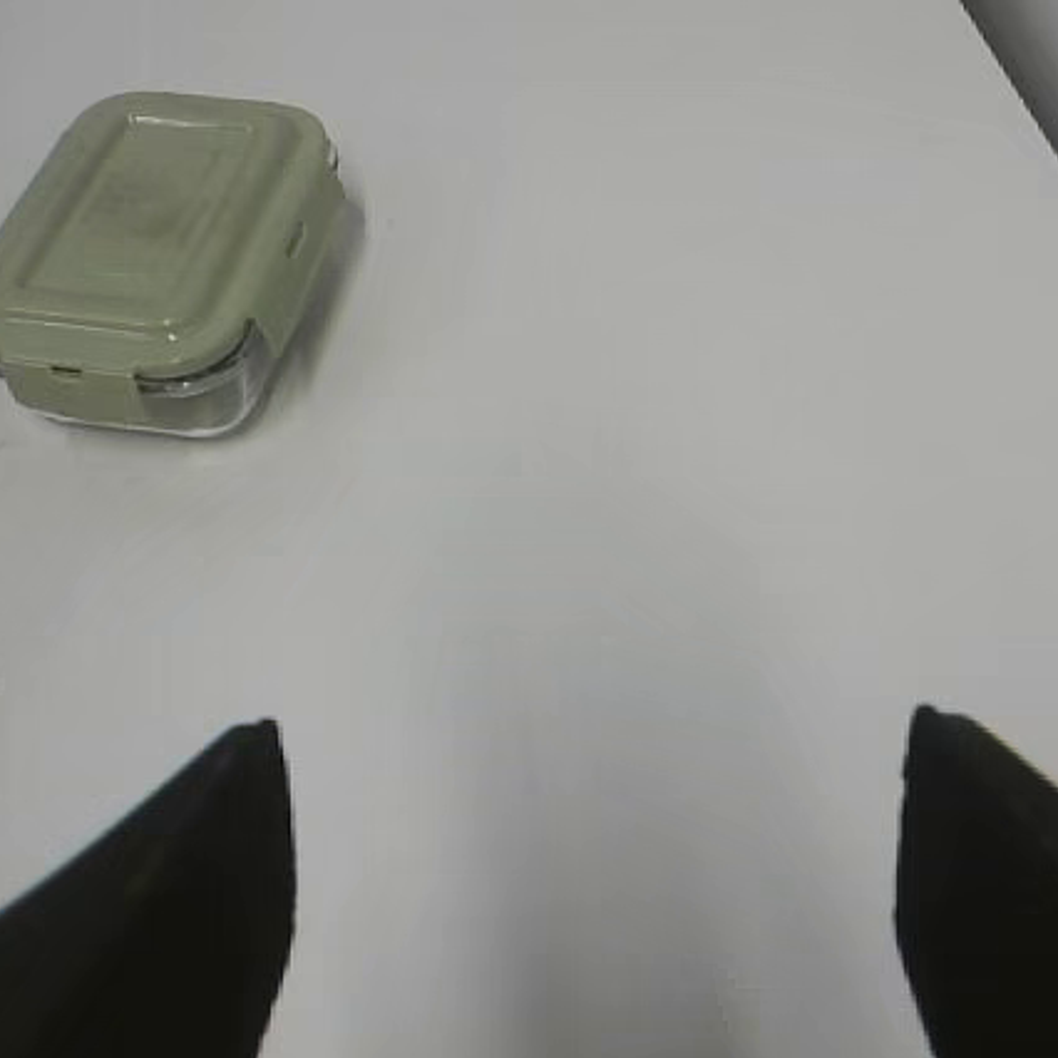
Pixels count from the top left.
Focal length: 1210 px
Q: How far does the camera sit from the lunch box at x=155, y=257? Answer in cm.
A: 40.8 centimeters.
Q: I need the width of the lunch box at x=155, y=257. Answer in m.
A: 0.108 meters.
